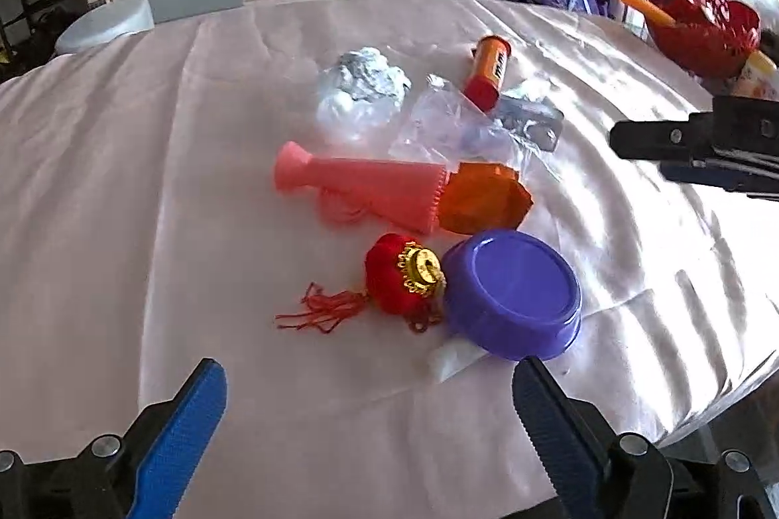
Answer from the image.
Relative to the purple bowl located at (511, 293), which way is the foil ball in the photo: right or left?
left
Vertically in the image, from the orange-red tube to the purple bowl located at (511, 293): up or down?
down
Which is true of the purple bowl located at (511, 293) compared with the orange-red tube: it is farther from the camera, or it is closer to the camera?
closer
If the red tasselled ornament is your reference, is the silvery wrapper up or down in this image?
up
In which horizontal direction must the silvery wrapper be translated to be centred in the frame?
left
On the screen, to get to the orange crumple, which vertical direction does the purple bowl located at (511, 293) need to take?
up
